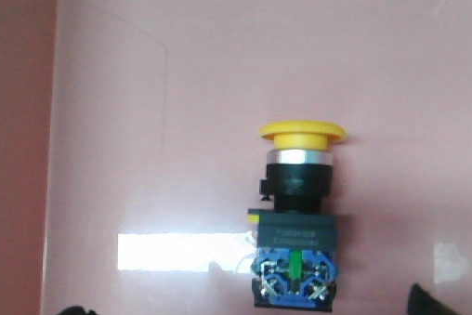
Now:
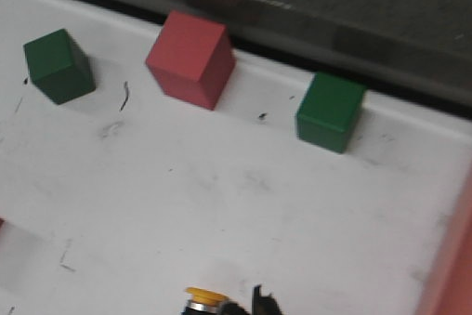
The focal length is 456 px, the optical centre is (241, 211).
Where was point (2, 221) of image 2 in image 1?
out of view
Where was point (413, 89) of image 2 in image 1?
out of view
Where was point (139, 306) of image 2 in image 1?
out of view
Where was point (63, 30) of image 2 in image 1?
out of view
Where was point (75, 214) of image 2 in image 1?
out of view
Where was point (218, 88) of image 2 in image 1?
out of view
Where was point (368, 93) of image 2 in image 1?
out of view
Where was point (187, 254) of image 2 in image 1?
out of view
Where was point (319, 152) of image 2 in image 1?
out of view
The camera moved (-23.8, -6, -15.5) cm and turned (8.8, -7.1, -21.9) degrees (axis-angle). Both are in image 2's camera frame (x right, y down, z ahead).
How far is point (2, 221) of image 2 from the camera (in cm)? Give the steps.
In image 1: out of view, so can't triangulate
Estimated depth ≈ 48.3 cm
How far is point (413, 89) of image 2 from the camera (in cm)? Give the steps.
In image 1: out of view, so can't triangulate
Estimated depth ≈ 43.7 cm
